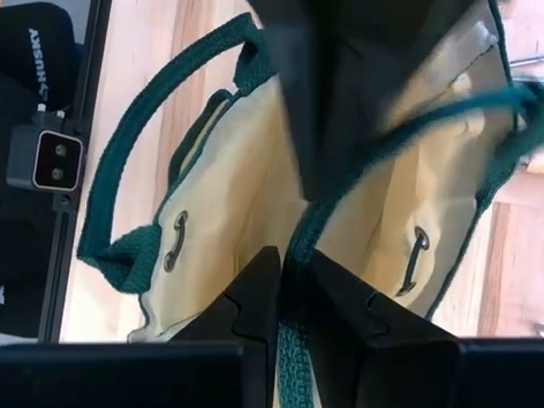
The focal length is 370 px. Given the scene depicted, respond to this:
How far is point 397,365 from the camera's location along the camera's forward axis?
4.7cm

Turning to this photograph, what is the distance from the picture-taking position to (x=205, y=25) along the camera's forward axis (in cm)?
30.1

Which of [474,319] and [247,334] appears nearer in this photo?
[247,334]

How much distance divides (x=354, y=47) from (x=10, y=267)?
623 mm

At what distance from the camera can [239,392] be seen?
37mm

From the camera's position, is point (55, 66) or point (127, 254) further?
point (55, 66)

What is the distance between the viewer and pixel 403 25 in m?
0.078

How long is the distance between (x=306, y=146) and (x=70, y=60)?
24.38 inches

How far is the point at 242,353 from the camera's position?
1.50 inches

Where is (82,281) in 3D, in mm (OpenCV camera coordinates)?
(-161, 66, 312)

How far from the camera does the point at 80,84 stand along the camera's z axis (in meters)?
0.315

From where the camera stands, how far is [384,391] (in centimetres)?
5.1

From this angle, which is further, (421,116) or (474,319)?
(474,319)

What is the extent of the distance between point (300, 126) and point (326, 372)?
6.4 cm

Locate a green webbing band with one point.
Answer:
(296, 267)

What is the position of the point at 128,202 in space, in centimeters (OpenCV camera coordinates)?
(-11.9, -0.2, 30.7)

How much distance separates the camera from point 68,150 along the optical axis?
29.0 cm

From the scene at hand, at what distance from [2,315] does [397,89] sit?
71.1 cm
